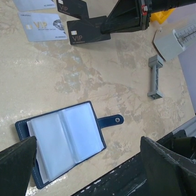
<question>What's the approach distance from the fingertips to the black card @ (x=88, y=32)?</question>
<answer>~11.3in</answer>
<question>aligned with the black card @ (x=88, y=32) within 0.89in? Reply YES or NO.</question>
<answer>NO</answer>
